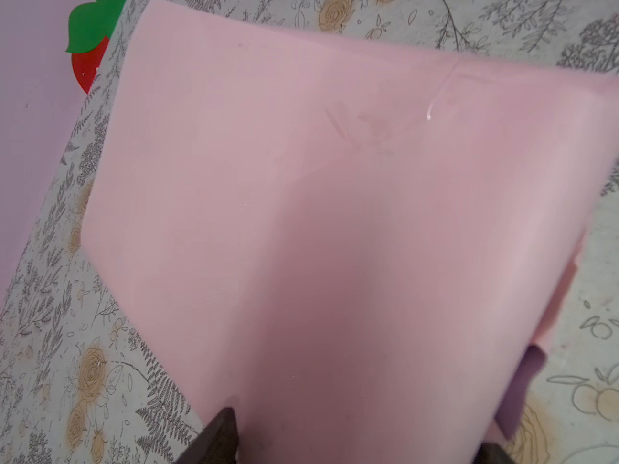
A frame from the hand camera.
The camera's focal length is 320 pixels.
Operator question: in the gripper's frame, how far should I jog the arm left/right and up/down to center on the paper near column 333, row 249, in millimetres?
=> left 3 millimetres and up 47 millimetres
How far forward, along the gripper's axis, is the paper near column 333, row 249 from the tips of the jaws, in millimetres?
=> 16 millimetres
